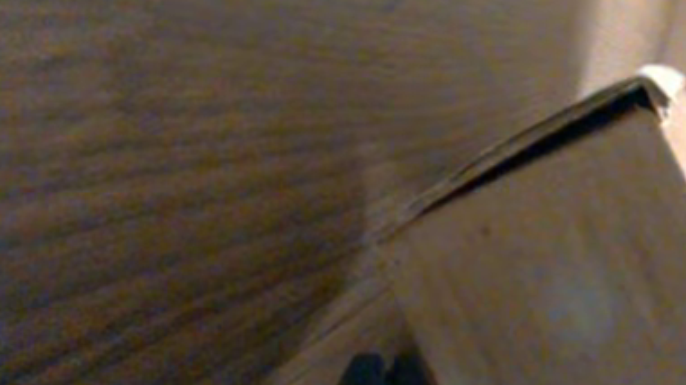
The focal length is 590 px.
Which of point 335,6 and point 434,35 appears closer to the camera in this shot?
point 335,6

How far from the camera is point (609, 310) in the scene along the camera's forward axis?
0.082 meters

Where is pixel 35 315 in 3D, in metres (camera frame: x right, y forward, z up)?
(-0.032, 0.065, -0.013)

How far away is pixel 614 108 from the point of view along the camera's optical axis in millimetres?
78

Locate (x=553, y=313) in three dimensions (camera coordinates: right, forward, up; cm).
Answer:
(3.1, 8.5, -1.8)

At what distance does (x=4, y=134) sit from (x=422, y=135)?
0.095m

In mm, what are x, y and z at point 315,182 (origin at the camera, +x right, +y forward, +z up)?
(-4, 104, 2)

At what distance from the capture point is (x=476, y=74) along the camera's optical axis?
6.26 inches

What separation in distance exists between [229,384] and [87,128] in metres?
0.050

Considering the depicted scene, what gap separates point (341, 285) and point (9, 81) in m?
0.076

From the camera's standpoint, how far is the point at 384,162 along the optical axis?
0.125 metres

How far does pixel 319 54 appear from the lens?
0.317ft

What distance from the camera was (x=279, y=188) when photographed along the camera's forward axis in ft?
0.315

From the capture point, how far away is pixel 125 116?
6.9cm

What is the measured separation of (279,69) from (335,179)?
2.7 cm

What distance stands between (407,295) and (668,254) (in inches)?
1.54

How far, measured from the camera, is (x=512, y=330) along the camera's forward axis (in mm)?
88

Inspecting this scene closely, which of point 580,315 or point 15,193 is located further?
point 580,315

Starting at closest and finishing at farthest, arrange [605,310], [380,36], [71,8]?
[71,8] < [605,310] < [380,36]

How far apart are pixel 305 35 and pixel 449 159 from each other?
74mm

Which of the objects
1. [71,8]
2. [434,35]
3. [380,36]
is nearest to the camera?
[71,8]

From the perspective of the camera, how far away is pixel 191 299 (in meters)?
0.084

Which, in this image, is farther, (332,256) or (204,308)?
(332,256)
